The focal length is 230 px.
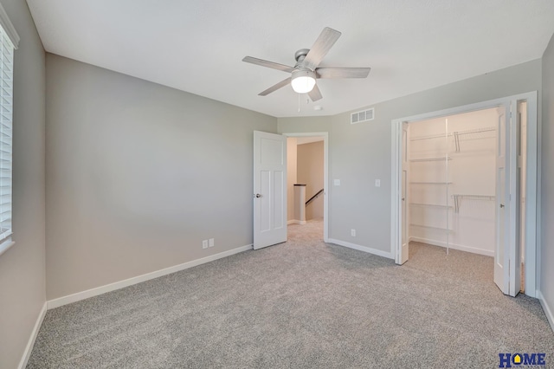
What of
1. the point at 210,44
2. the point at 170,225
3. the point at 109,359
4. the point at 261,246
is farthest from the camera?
the point at 261,246

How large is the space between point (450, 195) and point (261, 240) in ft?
11.1

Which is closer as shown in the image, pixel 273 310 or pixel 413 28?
pixel 413 28

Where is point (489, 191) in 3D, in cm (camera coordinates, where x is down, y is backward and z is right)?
(12, -358, 336)

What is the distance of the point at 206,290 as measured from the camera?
8.18 feet

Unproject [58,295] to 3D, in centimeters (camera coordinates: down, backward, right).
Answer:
(108, -220, -212)

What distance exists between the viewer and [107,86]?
8.04ft

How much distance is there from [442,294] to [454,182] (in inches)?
92.9

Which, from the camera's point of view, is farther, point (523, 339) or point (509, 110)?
point (509, 110)

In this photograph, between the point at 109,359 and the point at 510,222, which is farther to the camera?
the point at 510,222

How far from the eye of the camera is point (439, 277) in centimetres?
279

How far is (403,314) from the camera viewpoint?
2039 mm

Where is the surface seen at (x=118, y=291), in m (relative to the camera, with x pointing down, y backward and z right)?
(1.17, -2.48, -1.74)

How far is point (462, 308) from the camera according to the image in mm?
2119

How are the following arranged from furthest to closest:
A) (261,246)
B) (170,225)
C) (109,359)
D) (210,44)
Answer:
(261,246) → (170,225) → (210,44) → (109,359)

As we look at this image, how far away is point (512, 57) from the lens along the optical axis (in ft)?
7.24

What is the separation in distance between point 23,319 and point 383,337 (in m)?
2.59

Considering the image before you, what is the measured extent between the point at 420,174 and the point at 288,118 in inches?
107

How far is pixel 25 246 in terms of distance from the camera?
164 centimetres

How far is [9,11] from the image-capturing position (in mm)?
1355

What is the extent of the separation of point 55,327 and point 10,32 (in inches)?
85.4

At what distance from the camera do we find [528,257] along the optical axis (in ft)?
7.55

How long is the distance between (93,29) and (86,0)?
332mm
